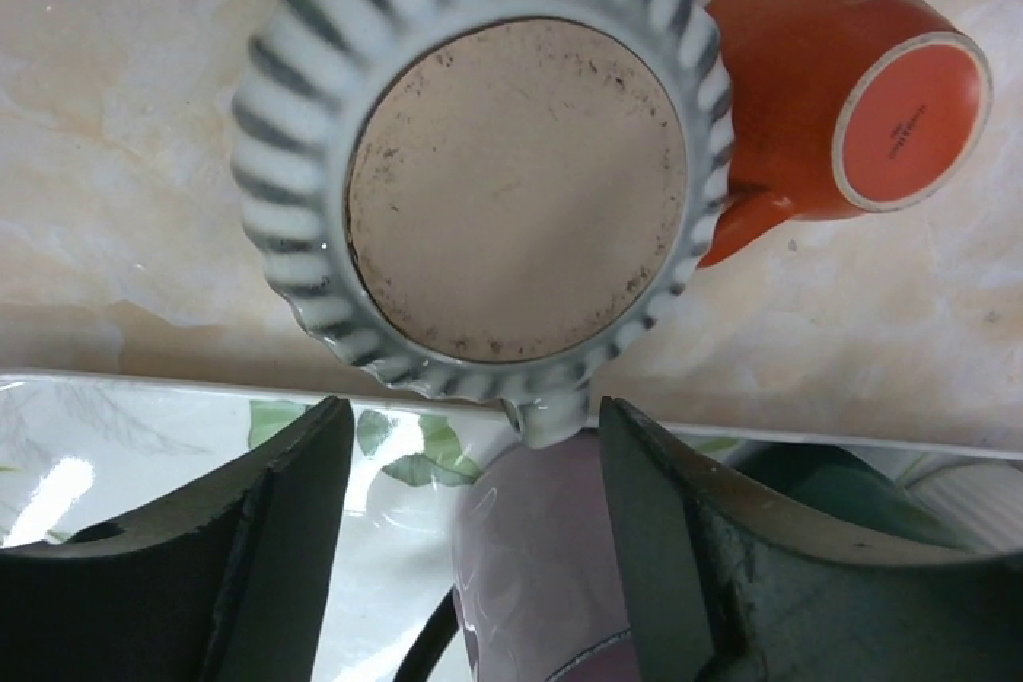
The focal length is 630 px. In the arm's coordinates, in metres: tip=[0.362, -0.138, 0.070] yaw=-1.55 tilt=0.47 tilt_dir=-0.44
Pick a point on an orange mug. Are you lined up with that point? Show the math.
Orange mug: at (860, 76)
Spot straight below the gripper: (436, 321)
Offset right in the picture: about 0.082 m
Offset up in the picture: about 0.073 m
Picture right, in the arm's axes = (cos(yaw), sin(yaw)) = (cos(-1.55), sin(-1.55)) = (0.021, -1.000)
Picture up, in the arm's axes = (-sin(yaw), cos(yaw)) = (1.000, 0.021)
Move = offset right * picture right + offset up * picture up = 0.082 * (0.021, -1.000) + 0.073 * (1.000, 0.021) = (0.075, -0.080) m
Goal = tip + move = (0.362, -0.138) + (0.075, -0.080) = (0.437, -0.218) m
Distance to move = sqrt(0.075^2 + (-0.080)^2) = 0.110 m
Lined up (within 0.02 m)? 0.110 >= 0.02, so no
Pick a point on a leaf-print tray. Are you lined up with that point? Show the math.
Leaf-print tray: at (15, 455)
Spot straight below the gripper: (436, 321)
Offset right in the picture: about -0.129 m
Offset up in the picture: about -0.033 m
Picture right, in the arm's axes = (cos(yaw), sin(yaw)) = (cos(-1.55), sin(-1.55)) = (0.021, -1.000)
Picture up, in the arm's axes = (-sin(yaw), cos(yaw)) = (1.000, 0.021)
Move = offset right * picture right + offset up * picture up = -0.129 * (0.021, -1.000) + (-0.033) * (1.000, 0.021) = (-0.036, 0.128) m
Goal = tip + move = (0.362, -0.138) + (-0.036, 0.128) = (0.326, -0.010) m
Distance to move = sqrt((-0.036)^2 + 0.128^2) = 0.133 m
Lined up (within 0.02 m)? 0.133 >= 0.02, so no
